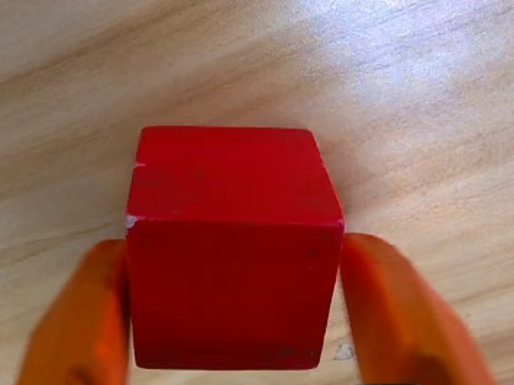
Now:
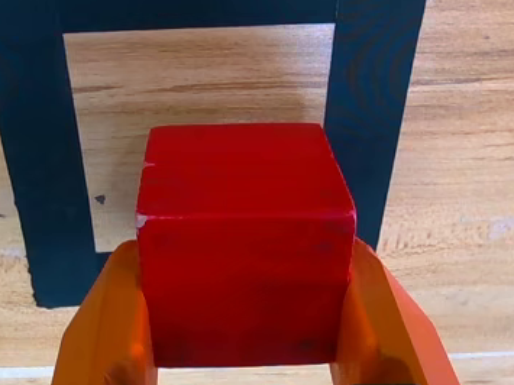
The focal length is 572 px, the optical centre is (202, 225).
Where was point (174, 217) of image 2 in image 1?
moved
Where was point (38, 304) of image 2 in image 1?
out of view
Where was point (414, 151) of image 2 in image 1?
out of view
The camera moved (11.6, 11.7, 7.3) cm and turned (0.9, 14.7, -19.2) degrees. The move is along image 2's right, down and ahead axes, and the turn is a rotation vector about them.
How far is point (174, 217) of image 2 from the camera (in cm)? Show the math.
Same point in image 1: it moved, so can't triangulate
Estimated depth ≈ 10.3 cm
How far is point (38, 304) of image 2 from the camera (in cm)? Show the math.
Same point in image 1: out of view, so can't triangulate
Estimated depth ≈ 17.5 cm
